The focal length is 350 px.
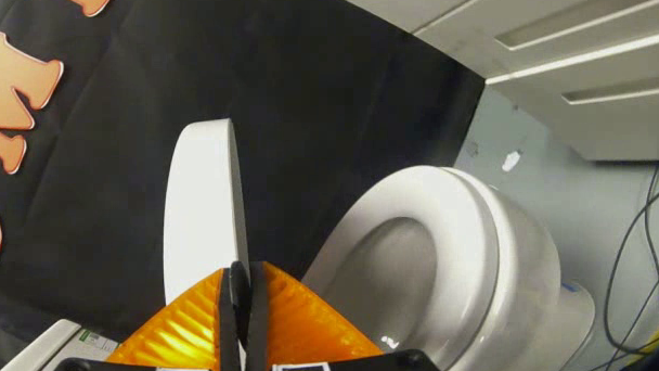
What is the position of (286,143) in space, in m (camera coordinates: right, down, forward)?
(-0.115, -0.129, 0.954)

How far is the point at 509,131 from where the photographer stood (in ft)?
2.726

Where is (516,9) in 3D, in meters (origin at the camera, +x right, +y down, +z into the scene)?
(0.188, -0.170, 0.261)

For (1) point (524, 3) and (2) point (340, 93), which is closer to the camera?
(1) point (524, 3)

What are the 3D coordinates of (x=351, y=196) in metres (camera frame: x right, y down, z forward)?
(0.065, 0.039, 1.032)

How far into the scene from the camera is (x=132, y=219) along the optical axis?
87.4cm

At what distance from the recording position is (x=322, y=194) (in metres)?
1.006

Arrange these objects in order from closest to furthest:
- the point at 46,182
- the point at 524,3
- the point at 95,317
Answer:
the point at 524,3 → the point at 46,182 → the point at 95,317

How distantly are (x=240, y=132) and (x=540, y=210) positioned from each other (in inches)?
30.33

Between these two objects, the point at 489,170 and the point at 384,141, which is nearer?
the point at 489,170

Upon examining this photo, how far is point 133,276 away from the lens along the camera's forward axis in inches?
35.77

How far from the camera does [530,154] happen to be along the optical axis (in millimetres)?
738

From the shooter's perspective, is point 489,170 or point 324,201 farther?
point 324,201

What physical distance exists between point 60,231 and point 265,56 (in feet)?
2.785

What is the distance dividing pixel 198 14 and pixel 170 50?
14.8 cm

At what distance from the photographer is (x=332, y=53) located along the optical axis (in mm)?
951

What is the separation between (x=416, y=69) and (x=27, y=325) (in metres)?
1.685

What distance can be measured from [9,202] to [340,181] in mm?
1017

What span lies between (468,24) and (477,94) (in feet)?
2.670

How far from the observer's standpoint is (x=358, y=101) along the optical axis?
3.255 feet

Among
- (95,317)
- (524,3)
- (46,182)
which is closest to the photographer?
(524,3)

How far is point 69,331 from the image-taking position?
0.422 metres

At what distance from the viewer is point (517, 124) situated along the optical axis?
0.810 m
